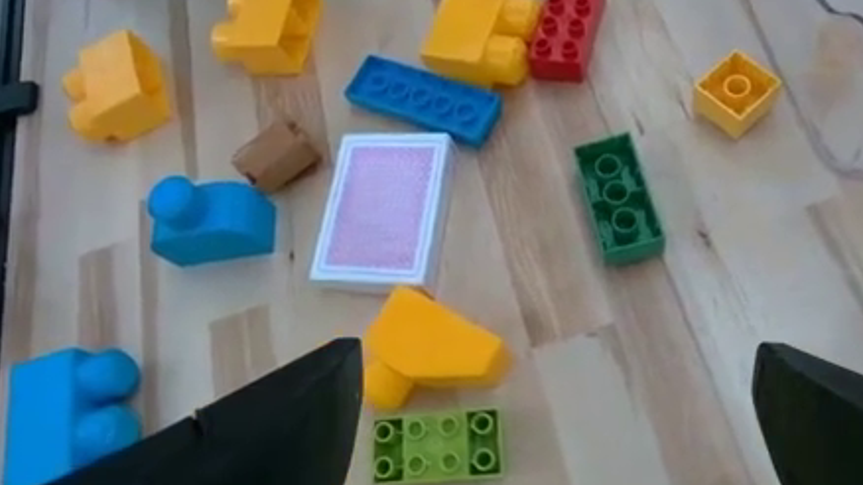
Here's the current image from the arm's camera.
(1) Which direction in the image, down or up, should the green brick at column 629, row 235 be moved toward the long blue brick at column 397, row 89? Format: JSON
Solution: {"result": "up"}
(2) Measured from the yellow block at column 485, row 16, is the long blue brick at column 397, row 89 up or down in the camera frame? Format: JSON
Solution: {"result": "down"}
(3) In comparison with the green brick at column 629, row 235, is the long blue brick at column 397, row 89 positioned left or right in the photo? Format: JSON
Solution: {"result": "left"}
(4) To get to the green brick at column 629, row 235 in this view, which way must the yellow block at column 485, row 16 slide, left or right? Format: JSON
Solution: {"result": "right"}
